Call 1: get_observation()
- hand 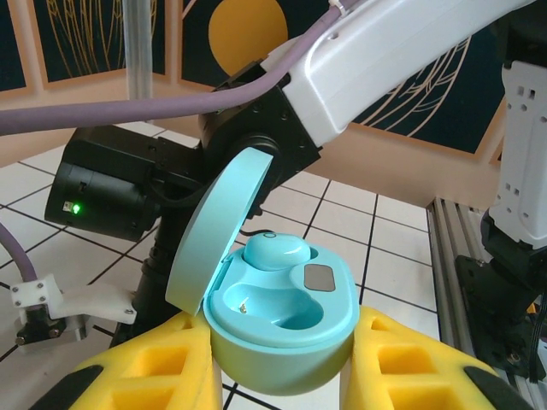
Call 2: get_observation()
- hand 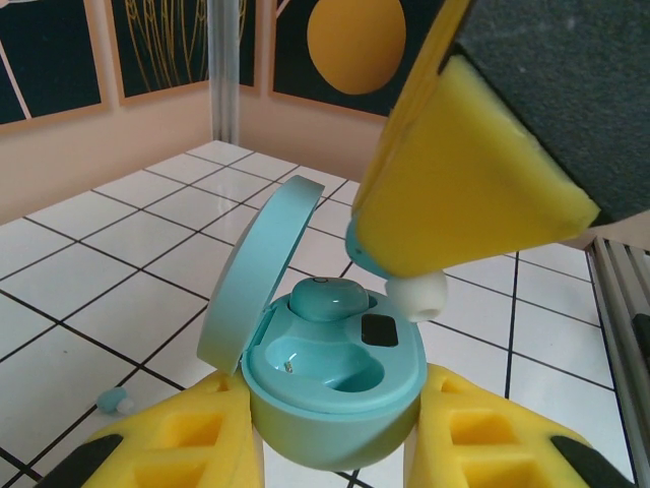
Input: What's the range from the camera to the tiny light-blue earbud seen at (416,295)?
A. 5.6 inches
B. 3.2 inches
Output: B. 3.2 inches
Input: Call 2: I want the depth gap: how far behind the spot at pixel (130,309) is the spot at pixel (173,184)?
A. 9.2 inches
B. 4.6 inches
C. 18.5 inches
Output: A. 9.2 inches
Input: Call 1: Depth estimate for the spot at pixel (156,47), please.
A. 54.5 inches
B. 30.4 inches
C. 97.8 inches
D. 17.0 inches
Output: B. 30.4 inches
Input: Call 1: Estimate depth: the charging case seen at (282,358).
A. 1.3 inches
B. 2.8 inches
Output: B. 2.8 inches
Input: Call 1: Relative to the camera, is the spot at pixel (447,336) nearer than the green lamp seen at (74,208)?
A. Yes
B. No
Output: B. No
